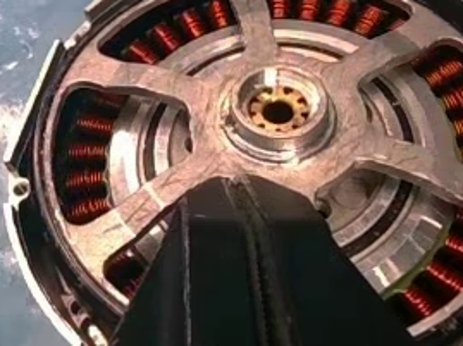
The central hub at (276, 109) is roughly 1.7cm across.
